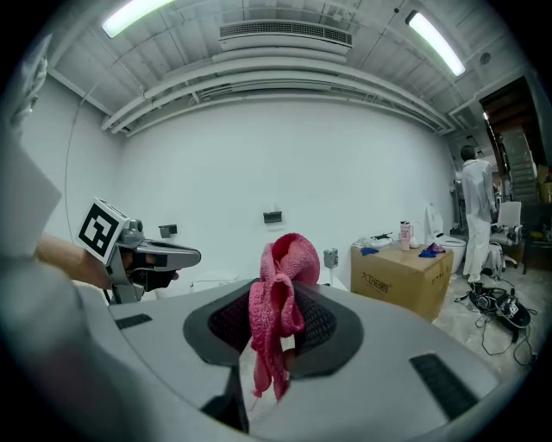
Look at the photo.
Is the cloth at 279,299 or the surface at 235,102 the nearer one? the cloth at 279,299
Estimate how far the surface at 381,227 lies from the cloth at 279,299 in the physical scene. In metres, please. about 1.72 m
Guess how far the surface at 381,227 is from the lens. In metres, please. about 1.29 m
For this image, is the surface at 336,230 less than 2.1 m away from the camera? yes
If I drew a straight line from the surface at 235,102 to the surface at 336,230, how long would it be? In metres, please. about 1.86 m
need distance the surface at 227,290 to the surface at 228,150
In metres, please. about 1.42 m
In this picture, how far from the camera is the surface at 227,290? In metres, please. about 0.08 m
